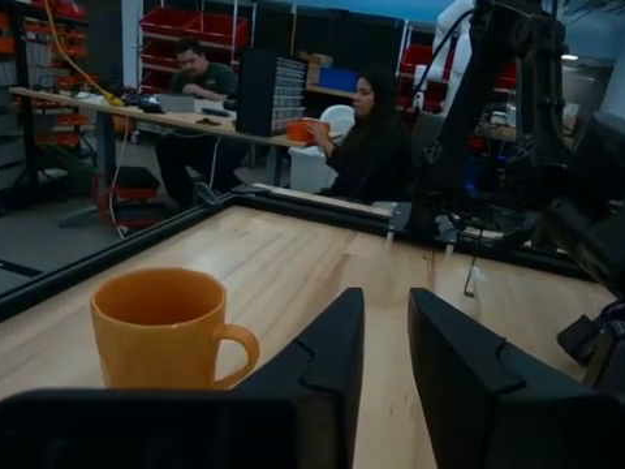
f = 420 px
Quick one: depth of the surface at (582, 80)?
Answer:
441 centimetres
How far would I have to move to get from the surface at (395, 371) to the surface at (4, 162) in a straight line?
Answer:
344 centimetres
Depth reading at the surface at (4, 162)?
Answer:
302 centimetres
